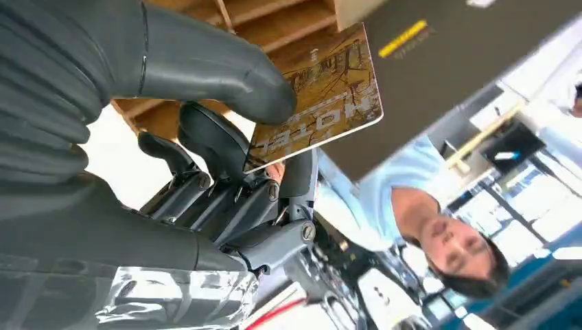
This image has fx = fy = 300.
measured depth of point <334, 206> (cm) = 92.6
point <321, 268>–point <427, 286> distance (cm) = 71.2
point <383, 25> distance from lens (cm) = 43.2
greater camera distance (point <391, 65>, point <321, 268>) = point <321, 268>
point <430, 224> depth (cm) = 83.4
